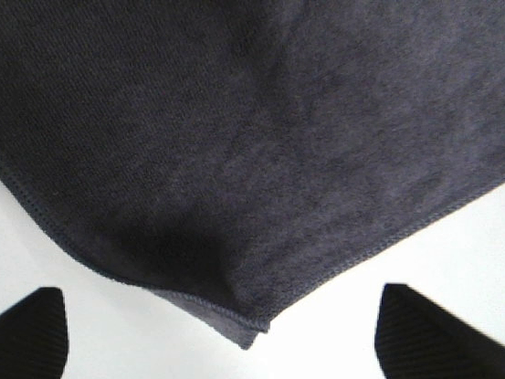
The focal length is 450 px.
- Give the straight-line distance between the dark charcoal towel located at (220,154) and the tool tip.
- 8 centimetres
